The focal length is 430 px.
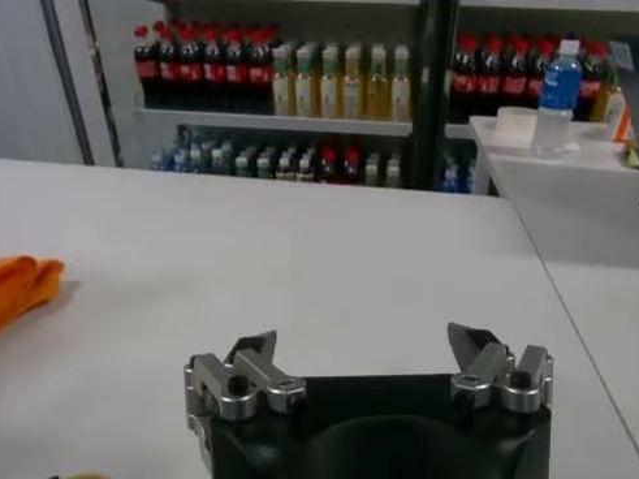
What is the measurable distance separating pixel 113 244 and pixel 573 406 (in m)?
0.48

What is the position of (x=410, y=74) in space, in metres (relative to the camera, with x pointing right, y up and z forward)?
(0.269, 0.483, 1.250)

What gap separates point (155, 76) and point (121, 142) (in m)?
0.32

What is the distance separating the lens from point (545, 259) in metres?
0.46

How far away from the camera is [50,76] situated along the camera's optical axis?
6.655 feet

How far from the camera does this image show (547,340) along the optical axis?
34.8cm

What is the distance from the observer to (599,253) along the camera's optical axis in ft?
1.56

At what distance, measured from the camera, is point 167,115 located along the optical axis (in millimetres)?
1394

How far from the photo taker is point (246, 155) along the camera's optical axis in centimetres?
147.8

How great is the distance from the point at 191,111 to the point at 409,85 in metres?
0.67

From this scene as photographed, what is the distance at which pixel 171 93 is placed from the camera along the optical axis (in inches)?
55.03

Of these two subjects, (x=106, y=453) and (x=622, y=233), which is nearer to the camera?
(x=106, y=453)

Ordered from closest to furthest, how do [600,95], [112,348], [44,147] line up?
[112,348], [600,95], [44,147]

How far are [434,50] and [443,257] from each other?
813 mm

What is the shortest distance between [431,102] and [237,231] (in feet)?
2.72

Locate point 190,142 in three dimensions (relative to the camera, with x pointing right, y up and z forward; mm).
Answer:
(-488, 370, 1694)

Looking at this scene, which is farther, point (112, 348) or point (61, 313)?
point (61, 313)

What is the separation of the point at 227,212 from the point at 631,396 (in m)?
0.47

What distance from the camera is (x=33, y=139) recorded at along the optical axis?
7.202 feet

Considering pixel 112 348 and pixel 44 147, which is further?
pixel 44 147

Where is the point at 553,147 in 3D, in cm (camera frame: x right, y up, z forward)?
(44.7, 17.5, 78.6)

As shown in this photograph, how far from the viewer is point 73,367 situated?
0.34 meters

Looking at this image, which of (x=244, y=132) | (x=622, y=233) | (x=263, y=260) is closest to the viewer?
(x=263, y=260)
